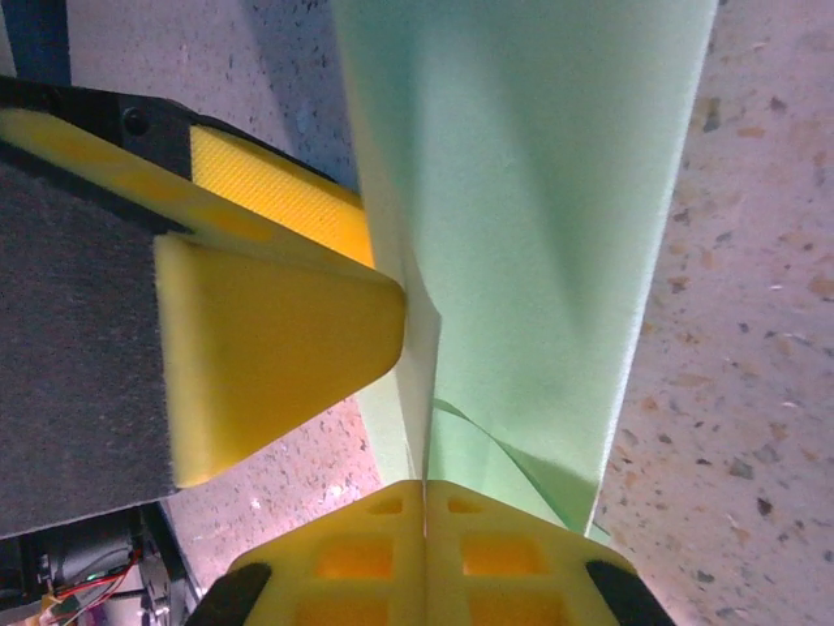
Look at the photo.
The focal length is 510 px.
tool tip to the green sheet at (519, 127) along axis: 36 millimeters.
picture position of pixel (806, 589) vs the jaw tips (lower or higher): Lower.
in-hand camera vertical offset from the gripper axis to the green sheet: Up: 62 millimeters.
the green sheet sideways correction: Right: 18 millimeters.
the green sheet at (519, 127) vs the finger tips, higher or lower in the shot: Higher.
